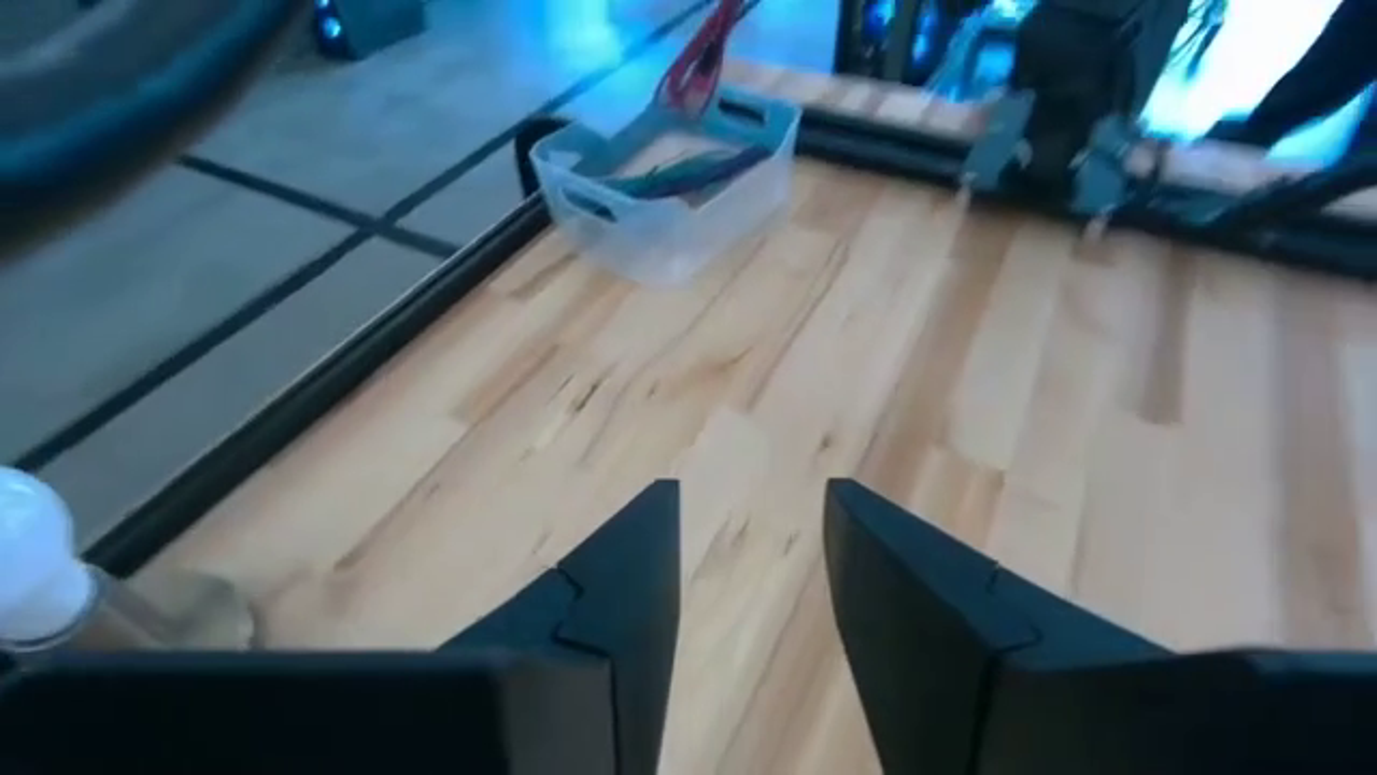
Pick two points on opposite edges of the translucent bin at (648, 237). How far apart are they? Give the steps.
Physical size: about 20.0 cm
Edges: (556, 222), (790, 163)
Apparent size = sqrt((790 - 556)^2 + (222 - 163)^2) = 241 px
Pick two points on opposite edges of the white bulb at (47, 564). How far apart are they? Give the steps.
Physical size: about 5.9 cm
Edges: (47, 487), (47, 638)
Apparent size = 638 - 487 = 151 px
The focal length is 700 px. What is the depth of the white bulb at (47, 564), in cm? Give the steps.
Distance = focal length * physical size / apparent size = 700 * 5.9 / 151 = 27.4 cm
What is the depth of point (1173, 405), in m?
0.44
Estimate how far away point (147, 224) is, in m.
2.26
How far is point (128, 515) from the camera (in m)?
0.39
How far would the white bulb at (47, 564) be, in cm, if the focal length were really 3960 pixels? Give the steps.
Distance = focal length * physical size / apparent size = 3960 * 5.9 / 151 = 154.7 cm
